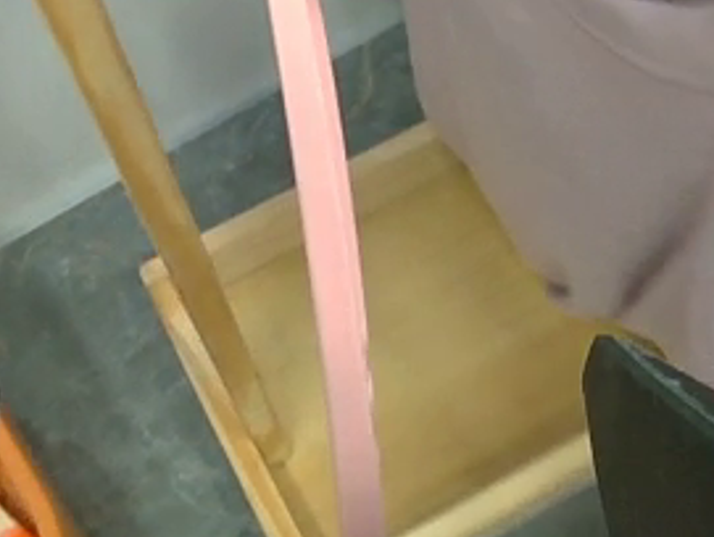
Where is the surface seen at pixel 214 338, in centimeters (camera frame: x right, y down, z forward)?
(-6.3, 3.0, 45.3)

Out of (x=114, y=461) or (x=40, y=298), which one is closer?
(x=114, y=461)

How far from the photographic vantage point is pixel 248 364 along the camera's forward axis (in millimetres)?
494

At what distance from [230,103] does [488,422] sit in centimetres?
30.0

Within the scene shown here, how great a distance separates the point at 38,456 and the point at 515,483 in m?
0.294

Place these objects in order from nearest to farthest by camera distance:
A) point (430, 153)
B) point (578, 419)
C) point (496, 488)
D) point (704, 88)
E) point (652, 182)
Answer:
1. point (704, 88)
2. point (652, 182)
3. point (496, 488)
4. point (578, 419)
5. point (430, 153)

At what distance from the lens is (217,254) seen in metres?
0.645

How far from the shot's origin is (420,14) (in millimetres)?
491

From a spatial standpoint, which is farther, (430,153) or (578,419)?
(430,153)

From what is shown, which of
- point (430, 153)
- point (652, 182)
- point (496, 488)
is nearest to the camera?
point (652, 182)

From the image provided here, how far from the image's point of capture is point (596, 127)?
1.230 ft

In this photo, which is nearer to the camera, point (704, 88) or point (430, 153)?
point (704, 88)

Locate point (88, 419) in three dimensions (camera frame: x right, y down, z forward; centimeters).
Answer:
(-17.0, 9.5, 64.6)

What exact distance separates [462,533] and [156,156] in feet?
0.994

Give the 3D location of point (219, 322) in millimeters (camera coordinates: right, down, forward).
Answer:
(-60, 23, 447)

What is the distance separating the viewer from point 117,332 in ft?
2.212

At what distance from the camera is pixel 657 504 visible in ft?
0.402

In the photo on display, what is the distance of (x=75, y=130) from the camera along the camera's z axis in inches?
27.11

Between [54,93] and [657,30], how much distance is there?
1.494 feet

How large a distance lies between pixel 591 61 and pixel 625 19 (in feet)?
0.130

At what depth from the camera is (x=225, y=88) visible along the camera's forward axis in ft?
2.420

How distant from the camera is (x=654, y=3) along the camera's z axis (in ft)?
0.960

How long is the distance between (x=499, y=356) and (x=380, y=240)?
0.110m
